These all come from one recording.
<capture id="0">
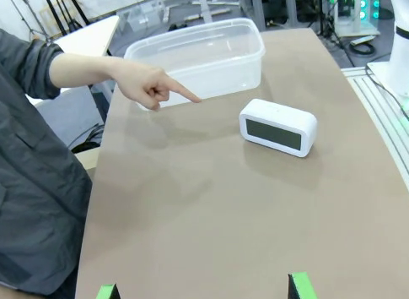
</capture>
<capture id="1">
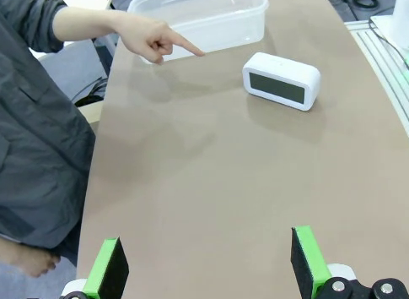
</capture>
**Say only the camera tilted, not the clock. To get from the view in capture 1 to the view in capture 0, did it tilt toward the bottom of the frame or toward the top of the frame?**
toward the top of the frame

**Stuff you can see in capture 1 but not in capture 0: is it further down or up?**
down

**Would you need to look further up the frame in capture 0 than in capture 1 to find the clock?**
no

